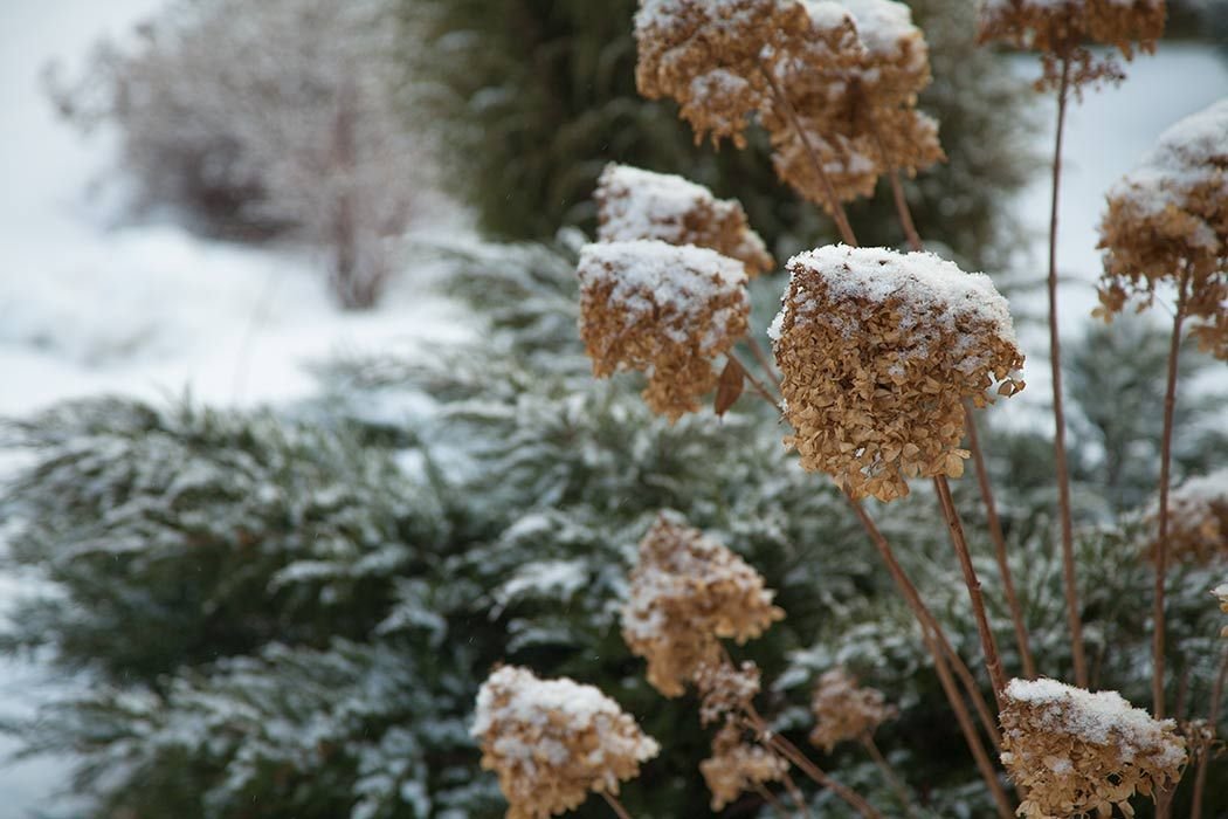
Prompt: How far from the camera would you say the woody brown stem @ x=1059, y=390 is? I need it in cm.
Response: Approximately 69.8cm.

